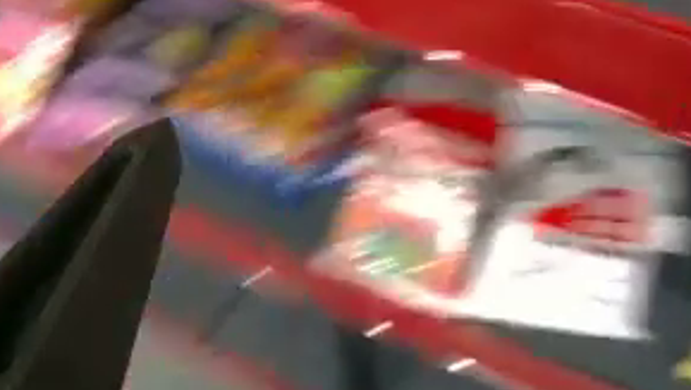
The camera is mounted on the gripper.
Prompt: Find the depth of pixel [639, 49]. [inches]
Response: 9.4

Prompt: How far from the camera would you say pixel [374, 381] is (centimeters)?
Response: 100.4

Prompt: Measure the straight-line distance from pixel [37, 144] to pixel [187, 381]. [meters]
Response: 0.508

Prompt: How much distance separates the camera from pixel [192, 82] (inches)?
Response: 28.9

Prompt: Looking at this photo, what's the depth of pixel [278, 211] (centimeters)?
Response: 68.8

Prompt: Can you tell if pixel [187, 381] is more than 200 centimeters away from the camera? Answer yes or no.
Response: No.

